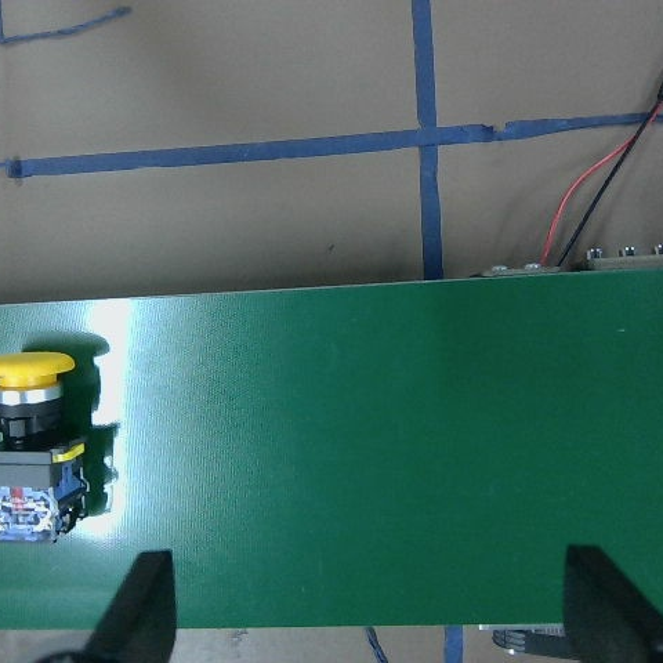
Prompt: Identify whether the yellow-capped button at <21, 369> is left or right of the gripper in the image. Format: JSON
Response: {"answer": "left"}

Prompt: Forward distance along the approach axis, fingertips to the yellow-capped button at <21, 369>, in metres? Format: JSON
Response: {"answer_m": 0.122}

